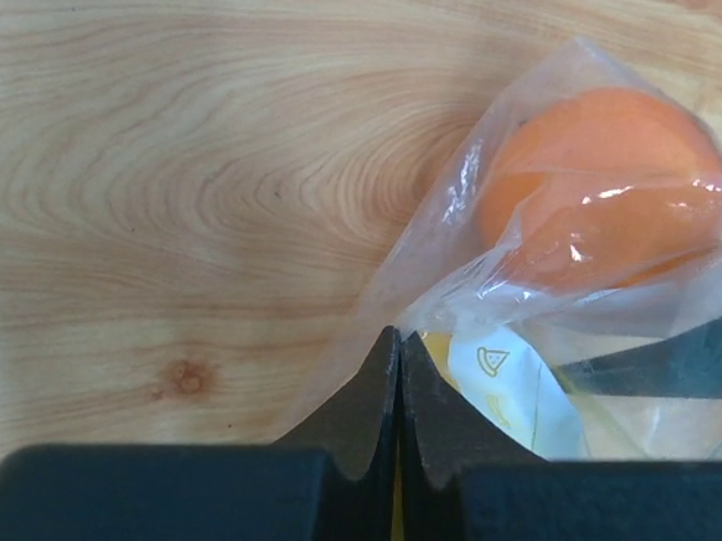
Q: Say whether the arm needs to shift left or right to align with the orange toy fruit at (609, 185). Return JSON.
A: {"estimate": "right"}
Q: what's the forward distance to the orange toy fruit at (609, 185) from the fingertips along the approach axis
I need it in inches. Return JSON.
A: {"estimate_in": 2.5}
